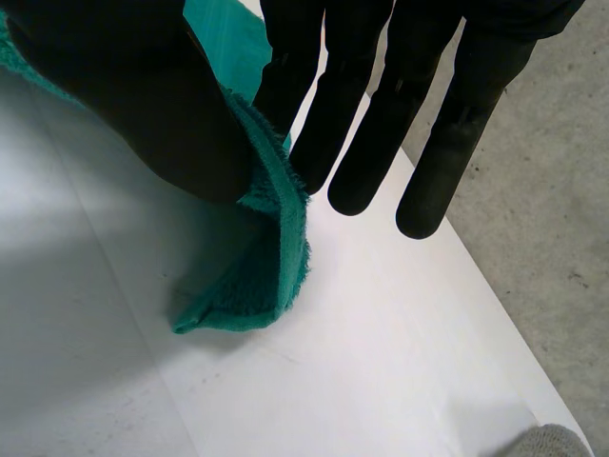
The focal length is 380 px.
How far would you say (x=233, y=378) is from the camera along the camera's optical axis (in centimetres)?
17.1

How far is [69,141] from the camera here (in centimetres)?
17.2

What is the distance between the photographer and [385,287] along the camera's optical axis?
0.328m

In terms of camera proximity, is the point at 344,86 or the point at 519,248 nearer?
the point at 344,86

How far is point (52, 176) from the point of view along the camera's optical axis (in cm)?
15.8

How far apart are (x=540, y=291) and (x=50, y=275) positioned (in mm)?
619

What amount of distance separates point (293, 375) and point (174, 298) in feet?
0.251

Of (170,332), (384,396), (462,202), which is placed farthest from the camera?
(462,202)

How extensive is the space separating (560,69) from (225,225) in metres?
0.527

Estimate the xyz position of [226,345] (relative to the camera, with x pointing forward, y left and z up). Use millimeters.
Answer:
(178, 35, -57)

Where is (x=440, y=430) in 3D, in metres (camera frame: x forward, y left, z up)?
(0.271, -0.101, -0.150)

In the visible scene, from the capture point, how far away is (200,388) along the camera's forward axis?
157 millimetres

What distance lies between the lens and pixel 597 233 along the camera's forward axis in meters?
0.506

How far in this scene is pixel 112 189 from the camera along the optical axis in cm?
17.6

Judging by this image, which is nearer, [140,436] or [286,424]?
[140,436]

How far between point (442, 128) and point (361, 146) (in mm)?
28

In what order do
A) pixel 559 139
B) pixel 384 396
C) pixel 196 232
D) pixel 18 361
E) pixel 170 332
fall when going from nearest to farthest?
pixel 18 361, pixel 170 332, pixel 196 232, pixel 384 396, pixel 559 139

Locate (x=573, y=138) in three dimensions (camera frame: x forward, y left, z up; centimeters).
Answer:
(50.3, -36.9, 11.8)

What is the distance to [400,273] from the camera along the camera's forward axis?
0.364m

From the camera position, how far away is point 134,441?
0.428ft

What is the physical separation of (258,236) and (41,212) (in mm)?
112

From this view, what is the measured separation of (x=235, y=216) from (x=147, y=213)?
0.182 ft
